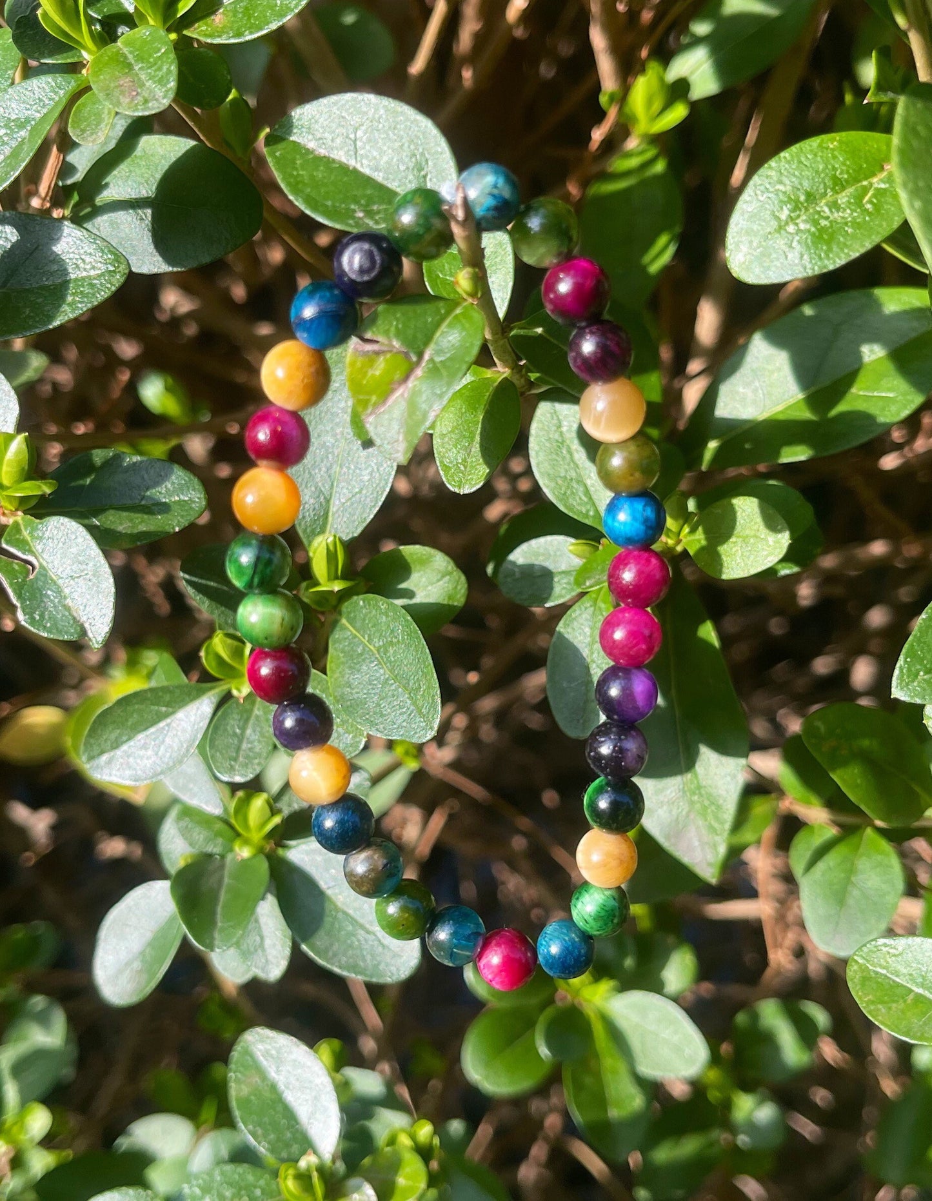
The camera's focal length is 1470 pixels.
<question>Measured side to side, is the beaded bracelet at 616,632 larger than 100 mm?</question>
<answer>no</answer>
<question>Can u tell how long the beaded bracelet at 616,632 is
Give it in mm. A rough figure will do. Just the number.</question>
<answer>75</answer>
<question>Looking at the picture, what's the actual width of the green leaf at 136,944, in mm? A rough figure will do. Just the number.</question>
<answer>9</answer>
